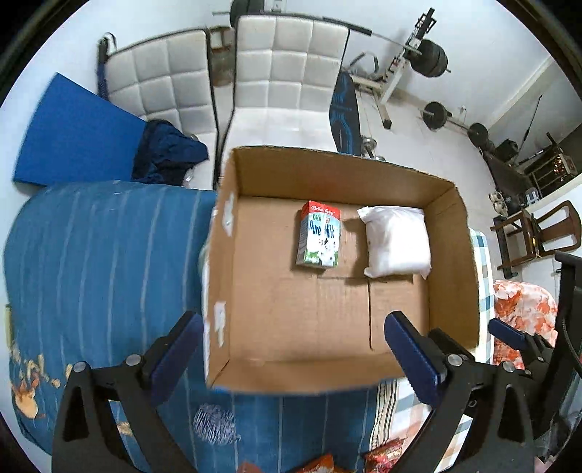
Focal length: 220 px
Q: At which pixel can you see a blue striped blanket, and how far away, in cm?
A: (102, 262), 24.8 cm
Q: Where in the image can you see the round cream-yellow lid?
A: Can't see any round cream-yellow lid
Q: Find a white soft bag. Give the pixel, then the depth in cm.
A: (396, 242), 27.2 cm
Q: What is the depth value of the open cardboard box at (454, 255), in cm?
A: 26.5 cm
